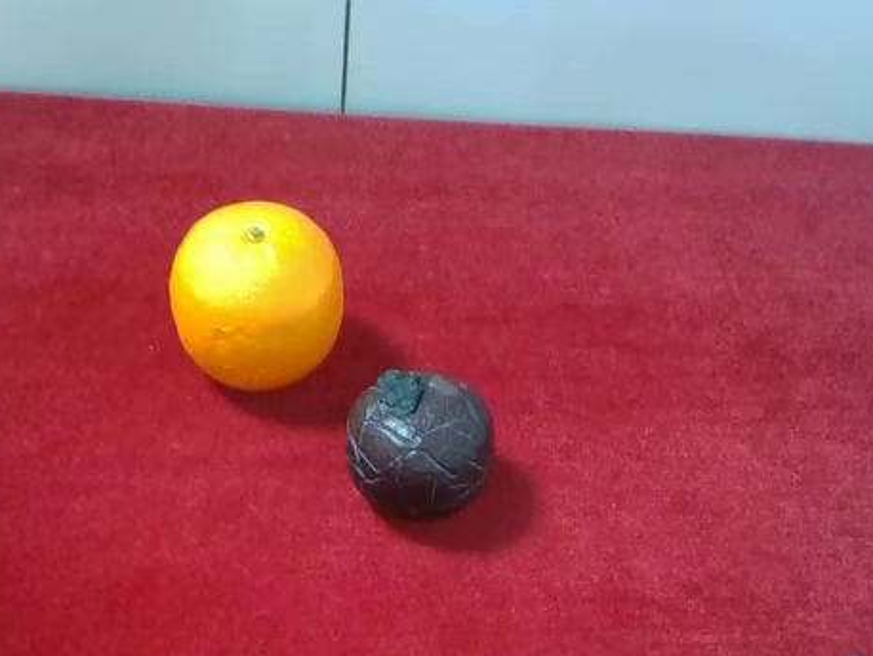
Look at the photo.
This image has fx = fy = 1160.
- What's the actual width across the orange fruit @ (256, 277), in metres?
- 0.071 metres
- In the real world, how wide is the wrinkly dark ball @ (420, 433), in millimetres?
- 55 millimetres
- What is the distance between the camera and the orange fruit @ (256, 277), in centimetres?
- 46.1 centimetres
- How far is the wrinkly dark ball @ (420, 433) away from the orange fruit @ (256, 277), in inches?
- 3.6 inches
